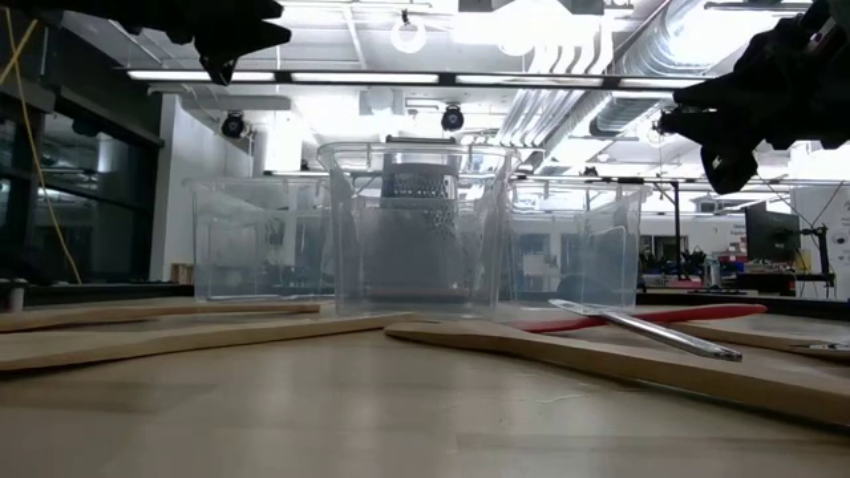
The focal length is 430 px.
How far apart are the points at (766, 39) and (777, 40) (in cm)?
0.9
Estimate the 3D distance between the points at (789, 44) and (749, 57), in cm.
3.6
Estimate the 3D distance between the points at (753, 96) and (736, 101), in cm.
1.2
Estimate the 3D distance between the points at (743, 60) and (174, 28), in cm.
53.9
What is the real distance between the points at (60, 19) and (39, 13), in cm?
2.2
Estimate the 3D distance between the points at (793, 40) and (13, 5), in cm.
71.3
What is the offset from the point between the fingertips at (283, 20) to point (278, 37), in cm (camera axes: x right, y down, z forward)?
-0.9, 1.0, 1.3
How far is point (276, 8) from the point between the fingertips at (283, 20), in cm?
1.9
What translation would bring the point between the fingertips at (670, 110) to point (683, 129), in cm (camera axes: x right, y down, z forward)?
1.5, 1.6, 0.5
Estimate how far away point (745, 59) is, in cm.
42.3
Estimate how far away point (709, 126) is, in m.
0.404
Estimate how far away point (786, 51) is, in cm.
38.4
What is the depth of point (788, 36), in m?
0.383
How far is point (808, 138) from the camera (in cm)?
38.0
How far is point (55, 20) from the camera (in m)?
0.388
